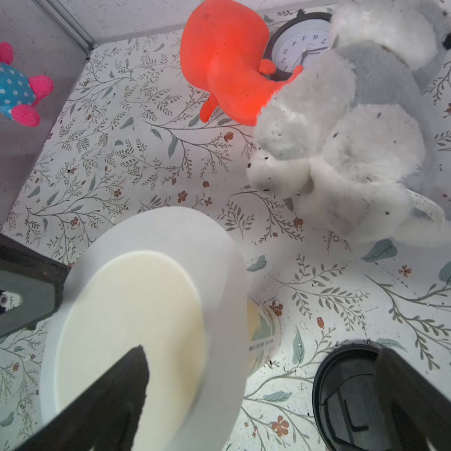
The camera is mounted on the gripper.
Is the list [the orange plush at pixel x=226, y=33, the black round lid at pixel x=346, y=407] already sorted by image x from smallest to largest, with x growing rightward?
yes
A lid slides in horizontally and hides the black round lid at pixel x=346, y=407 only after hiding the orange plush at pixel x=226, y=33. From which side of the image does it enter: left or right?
left
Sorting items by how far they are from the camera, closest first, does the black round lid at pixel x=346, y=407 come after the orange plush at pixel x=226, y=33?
no
